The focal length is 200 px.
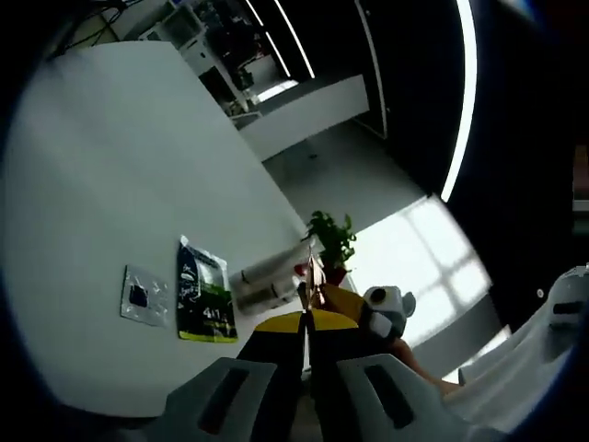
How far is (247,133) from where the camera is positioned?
2683 mm

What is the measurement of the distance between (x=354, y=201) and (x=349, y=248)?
1924 mm

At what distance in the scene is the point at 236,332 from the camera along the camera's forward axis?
276 millimetres

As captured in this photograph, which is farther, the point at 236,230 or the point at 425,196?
the point at 425,196

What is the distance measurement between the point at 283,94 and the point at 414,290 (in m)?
3.485

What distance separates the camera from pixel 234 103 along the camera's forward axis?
9.085 ft

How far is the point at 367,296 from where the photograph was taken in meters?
0.260

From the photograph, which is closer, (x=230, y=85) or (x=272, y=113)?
(x=230, y=85)

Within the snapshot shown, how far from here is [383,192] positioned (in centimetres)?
285.3

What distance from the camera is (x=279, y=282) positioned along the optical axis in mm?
329

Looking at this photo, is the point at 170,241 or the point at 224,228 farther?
the point at 224,228

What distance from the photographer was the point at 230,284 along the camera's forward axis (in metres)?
0.345

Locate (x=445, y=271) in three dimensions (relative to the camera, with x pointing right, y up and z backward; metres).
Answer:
(1.985, -0.680, -2.021)

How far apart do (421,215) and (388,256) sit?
32.51 inches

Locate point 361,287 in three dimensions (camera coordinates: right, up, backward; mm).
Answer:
(825, -884, -2385)

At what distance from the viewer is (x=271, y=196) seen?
1.107m

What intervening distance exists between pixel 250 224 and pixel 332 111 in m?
2.876

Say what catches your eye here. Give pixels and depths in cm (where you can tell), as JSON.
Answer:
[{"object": "white tube", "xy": [267, 276], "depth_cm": 34.4}, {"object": "table", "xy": [110, 166]}, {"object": "silver sachet", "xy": [143, 295], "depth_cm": 15.8}, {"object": "potted plant", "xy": [331, 241], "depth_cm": 110.7}, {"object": "brown foil sachet", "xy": [314, 275]}]
